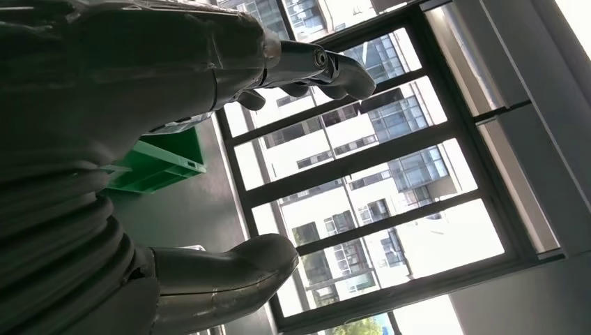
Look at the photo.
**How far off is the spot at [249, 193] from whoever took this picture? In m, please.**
Approx. 2.31 m

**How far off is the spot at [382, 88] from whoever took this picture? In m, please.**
Approx. 2.22 m

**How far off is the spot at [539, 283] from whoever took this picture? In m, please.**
Approx. 1.74 m

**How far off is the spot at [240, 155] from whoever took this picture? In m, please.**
Approx. 2.40 m

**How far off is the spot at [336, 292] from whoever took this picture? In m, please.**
Approx. 2.06 m

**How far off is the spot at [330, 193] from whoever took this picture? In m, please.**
Approx. 2.21 m

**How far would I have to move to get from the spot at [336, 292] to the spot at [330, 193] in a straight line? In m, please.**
Approx. 0.68 m

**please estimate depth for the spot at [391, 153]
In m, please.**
Approx. 2.14 m

